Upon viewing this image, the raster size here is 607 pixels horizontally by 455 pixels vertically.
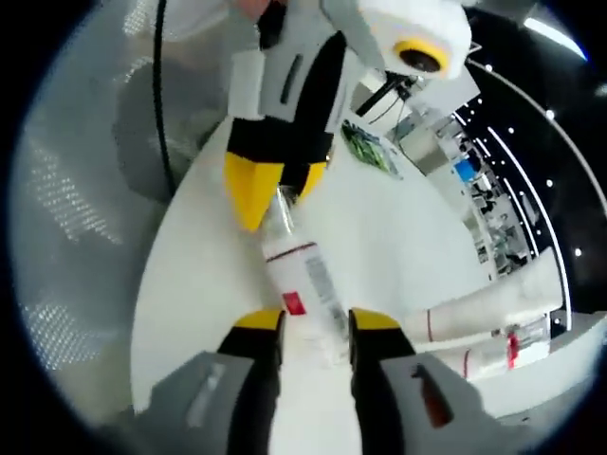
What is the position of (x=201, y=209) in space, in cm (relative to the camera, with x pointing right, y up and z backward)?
(-7.8, 1.0, -12.3)

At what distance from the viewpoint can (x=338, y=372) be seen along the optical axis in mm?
125

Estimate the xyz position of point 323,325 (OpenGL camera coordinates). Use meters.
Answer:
(0.006, -0.059, -0.104)

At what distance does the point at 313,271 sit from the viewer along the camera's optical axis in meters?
0.113

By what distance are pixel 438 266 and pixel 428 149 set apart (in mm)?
3565

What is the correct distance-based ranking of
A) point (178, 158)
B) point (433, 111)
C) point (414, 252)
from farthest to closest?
1. point (433, 111)
2. point (414, 252)
3. point (178, 158)

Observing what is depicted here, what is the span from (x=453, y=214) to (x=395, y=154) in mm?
408

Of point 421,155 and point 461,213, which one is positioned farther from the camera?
point 421,155

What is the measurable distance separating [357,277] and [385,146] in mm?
355

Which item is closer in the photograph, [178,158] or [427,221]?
[178,158]

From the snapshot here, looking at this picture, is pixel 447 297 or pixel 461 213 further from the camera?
pixel 461 213

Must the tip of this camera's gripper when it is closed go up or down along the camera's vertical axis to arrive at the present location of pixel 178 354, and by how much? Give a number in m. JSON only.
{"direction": "down", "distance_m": 0.020}

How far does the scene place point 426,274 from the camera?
27.7cm

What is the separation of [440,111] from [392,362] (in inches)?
181.77

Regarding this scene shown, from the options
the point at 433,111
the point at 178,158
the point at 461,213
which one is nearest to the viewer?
the point at 178,158

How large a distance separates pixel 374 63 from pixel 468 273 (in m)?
0.657

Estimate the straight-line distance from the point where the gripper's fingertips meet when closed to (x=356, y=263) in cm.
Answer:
7.1

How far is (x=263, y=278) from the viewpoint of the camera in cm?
13.0

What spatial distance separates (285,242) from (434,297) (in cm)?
28.7

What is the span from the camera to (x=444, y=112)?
3.031 meters

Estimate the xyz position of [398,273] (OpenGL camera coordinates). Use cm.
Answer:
(10.8, -6.4, -22.8)

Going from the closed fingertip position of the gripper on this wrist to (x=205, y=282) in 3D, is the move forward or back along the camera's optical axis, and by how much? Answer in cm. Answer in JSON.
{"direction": "back", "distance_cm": 2.3}

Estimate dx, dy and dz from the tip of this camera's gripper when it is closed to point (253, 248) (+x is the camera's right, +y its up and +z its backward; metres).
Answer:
(-0.053, 0.037, -0.008)

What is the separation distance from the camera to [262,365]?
0.061 meters

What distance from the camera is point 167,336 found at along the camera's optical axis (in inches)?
2.96

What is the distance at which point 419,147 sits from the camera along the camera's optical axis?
3.044 metres

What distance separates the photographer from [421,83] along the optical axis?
2.836 meters
